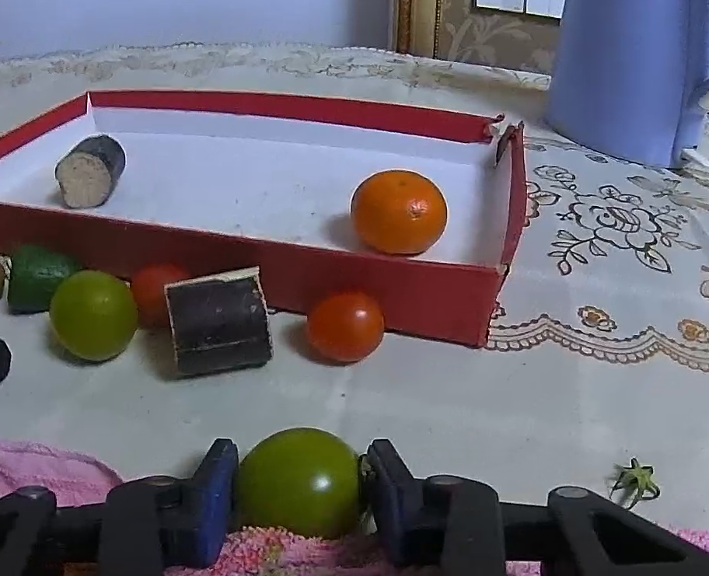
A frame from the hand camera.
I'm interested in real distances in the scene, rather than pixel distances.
The point at x=510, y=252 and the point at x=95, y=454 are 7 inches apart.
Measured from the camera, the point at x=572, y=405 is 8 inches away.
As far as I can tell, the point at x=510, y=252 is 9 inches from the camera.
